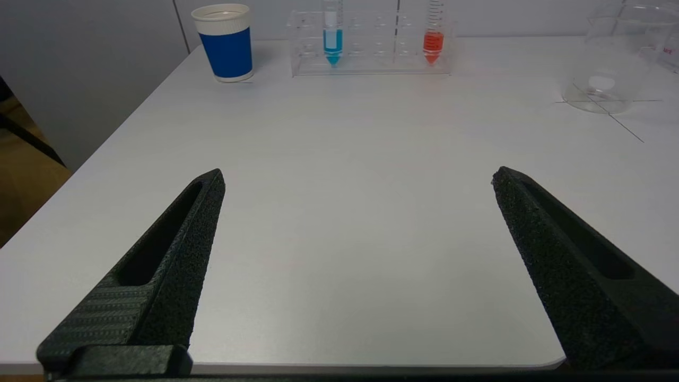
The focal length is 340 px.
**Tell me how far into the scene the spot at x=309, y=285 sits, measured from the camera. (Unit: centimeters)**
It's about 24.9 centimeters away.

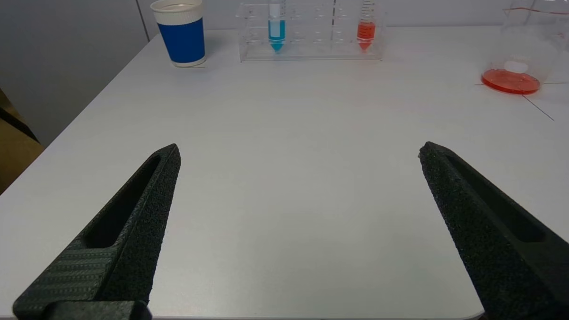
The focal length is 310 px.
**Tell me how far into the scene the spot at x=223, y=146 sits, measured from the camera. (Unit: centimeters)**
It's about 34.8 centimeters away.

